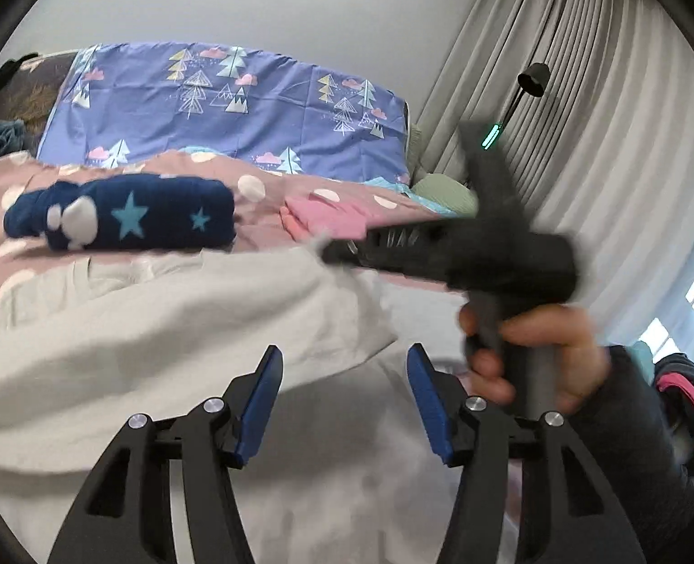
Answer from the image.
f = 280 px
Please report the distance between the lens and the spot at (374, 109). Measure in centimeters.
Roughly 104.6 cm

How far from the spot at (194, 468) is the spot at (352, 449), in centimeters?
Roughly 16.8 cm

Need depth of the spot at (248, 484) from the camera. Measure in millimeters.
Roughly 141 mm

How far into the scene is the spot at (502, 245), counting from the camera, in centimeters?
Roughly 10.1 cm

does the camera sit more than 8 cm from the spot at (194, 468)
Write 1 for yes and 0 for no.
0

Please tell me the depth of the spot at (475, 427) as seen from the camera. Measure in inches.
Roughly 2.7 in

